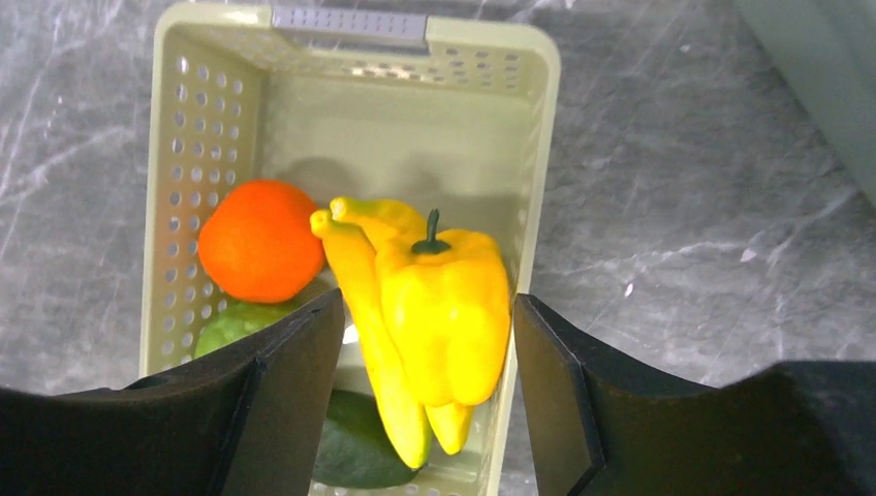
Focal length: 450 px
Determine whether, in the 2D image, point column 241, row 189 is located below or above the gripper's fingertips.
above

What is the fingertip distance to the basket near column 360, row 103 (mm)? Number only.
201

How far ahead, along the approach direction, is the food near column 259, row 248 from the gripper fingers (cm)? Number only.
8.1

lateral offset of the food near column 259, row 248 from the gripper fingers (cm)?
left 10.1

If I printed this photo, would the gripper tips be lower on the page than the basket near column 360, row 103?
yes

